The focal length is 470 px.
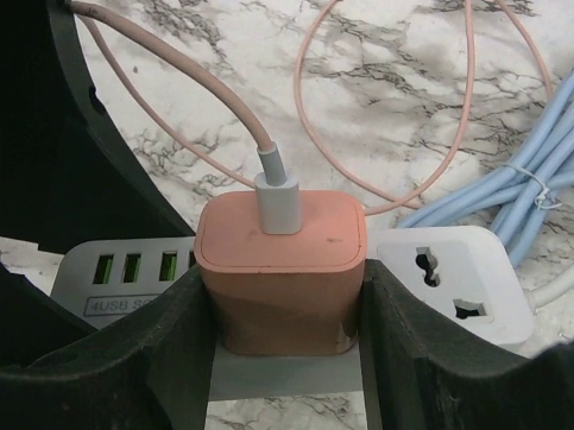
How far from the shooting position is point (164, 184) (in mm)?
309

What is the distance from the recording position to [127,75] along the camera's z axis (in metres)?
0.336

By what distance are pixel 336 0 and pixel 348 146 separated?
0.350 feet

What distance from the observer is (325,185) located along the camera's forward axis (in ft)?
0.932

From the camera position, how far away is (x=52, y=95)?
128 millimetres

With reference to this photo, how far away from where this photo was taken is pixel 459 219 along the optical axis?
25.7 cm

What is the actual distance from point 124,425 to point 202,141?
25.5 centimetres

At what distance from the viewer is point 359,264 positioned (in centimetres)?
10.9

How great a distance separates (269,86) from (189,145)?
0.214 feet

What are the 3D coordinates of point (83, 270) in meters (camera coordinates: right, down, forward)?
(-0.068, 0.019, 0.160)

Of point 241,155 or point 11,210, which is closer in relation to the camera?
point 11,210

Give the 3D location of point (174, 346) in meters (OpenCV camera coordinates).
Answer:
(-0.022, 0.026, 0.093)

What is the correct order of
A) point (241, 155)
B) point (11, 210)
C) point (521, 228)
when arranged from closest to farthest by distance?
point (11, 210) < point (521, 228) < point (241, 155)

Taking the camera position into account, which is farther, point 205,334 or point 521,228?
point 521,228

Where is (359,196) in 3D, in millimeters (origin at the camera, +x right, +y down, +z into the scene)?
(44, -11, 278)

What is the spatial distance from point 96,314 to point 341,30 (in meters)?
0.240

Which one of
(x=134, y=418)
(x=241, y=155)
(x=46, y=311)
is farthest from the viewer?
(x=241, y=155)

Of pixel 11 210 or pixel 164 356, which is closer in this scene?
pixel 164 356

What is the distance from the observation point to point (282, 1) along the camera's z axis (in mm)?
322

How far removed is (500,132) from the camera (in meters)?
0.267

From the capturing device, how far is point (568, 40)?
0.270 m

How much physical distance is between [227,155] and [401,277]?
17.3 centimetres

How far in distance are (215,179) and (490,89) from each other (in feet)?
0.588
